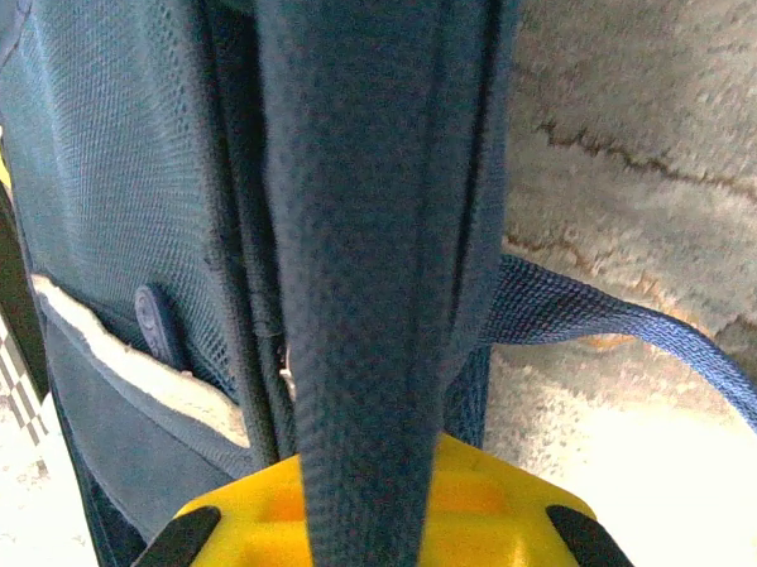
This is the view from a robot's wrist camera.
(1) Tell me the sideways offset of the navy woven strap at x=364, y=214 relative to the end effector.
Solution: Left by 0.1 inches
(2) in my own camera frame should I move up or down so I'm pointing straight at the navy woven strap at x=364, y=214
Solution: Up
